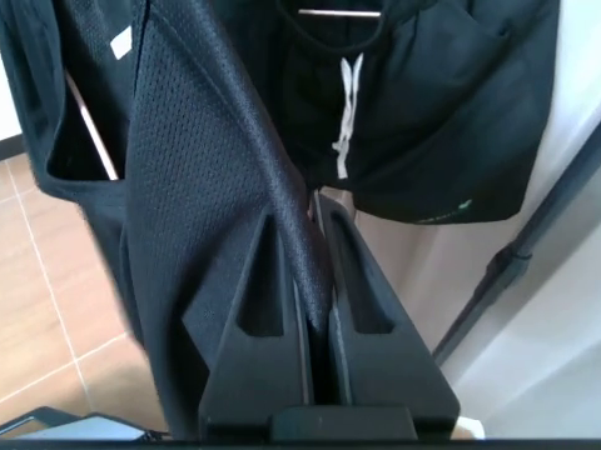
Which is the closer of the two, pixel (x=560, y=38) or pixel (x=160, y=160)? Reply in plain English.

Pixel (x=160, y=160) sits closer.

Q: distance between pixel (x=155, y=118) and pixel (x=137, y=371)? Reply in plain English.

Roughly 46.3 in.

What's the straight distance from pixel (x=560, y=38) over to pixel (x=6, y=270)? Reply in plain English.

Best guess: 61.1 in.

Please tell me the depth of pixel (x=137, y=371) as seen from the camera. Reply in plain English.

That's 44.1 in.

What's the 3D distance pixel (x=160, y=160) to pixel (x=458, y=125)? Reply in plain English.

It comes to 19.9 in.

From the camera, how far is pixel (x=56, y=271)? Reply in plain English.

I'd estimate 50.8 in.

between pixel (x=6, y=270) and pixel (x=458, y=125) which is further from camera
Reply in plain English.

Pixel (x=6, y=270).

Checking: how far is pixel (x=155, y=118) from my camera right now? Reply in plain English.

I'd say 4.8 in.

